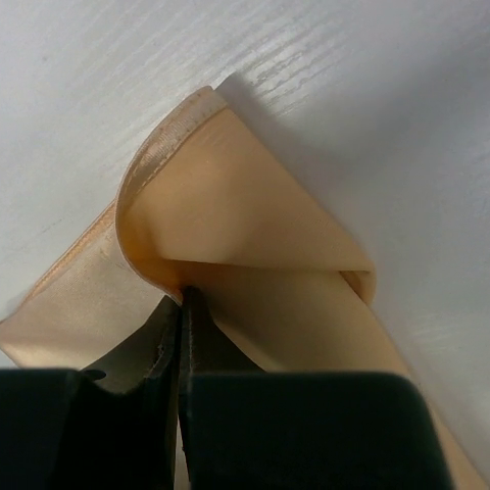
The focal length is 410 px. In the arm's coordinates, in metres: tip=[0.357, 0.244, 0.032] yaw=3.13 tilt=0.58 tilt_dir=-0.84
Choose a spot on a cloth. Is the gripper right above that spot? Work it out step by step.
Cloth: pixel (209, 214)
Where the gripper would land: (191, 292)
Offset right in the picture ≈ 0.009 m
Offset up in the picture ≈ 0.034 m
Picture right, in the arm's axes = (cos(yaw), sin(yaw)) = (cos(3.13), sin(3.13)) = (-1.000, 0.012)
Picture up, in the arm's axes = (-sin(yaw), cos(yaw)) = (-0.012, -1.000)
Move = offset right × picture right + offset up × picture up = 0.009 × (-1.000, 0.012) + 0.034 × (-0.012, -1.000) = (-0.009, -0.034) m
Target = tip + move = (0.357, 0.244) + (-0.009, -0.034) = (0.348, 0.210) m
Distance to move = √((-0.009)² + (-0.034)²) = 0.035 m
Lined up (within 0.02 m)? 0.035 ≥ 0.02, so no
